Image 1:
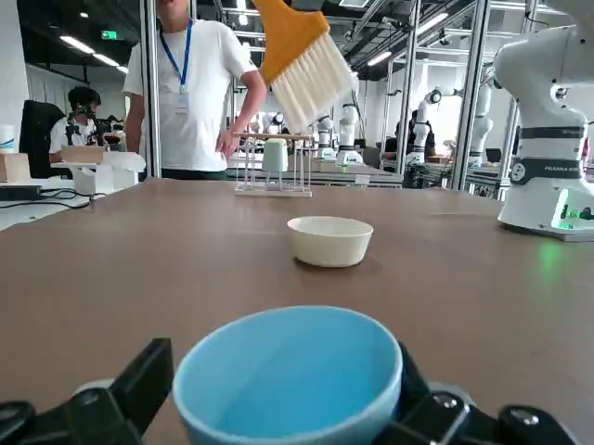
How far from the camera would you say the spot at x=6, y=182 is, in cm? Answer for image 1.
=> about 115.3cm
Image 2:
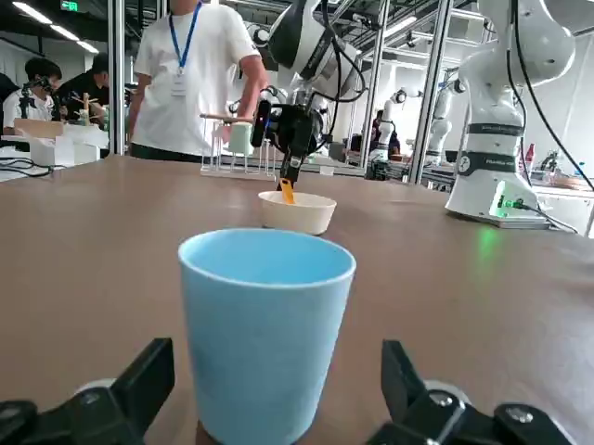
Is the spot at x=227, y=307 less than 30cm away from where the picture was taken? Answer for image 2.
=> yes
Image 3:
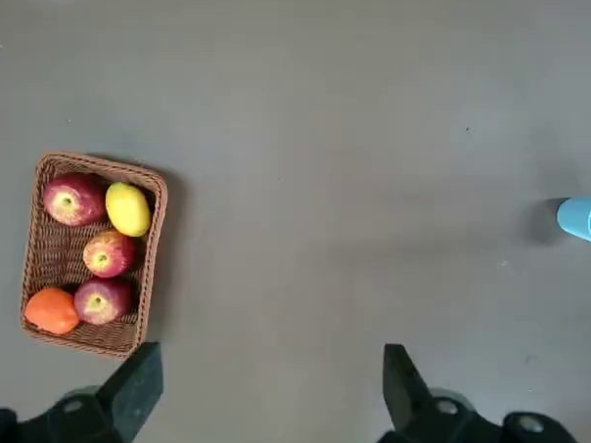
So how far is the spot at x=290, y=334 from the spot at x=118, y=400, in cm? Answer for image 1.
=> about 7.0cm
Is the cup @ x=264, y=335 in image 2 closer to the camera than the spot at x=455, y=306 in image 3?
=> yes
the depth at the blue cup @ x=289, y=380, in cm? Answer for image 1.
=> about 15.2cm
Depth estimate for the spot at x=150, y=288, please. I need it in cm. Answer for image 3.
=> about 57.2cm
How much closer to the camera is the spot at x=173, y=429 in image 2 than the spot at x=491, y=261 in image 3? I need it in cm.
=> 45.0cm
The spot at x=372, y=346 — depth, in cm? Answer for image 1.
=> about 13.8cm
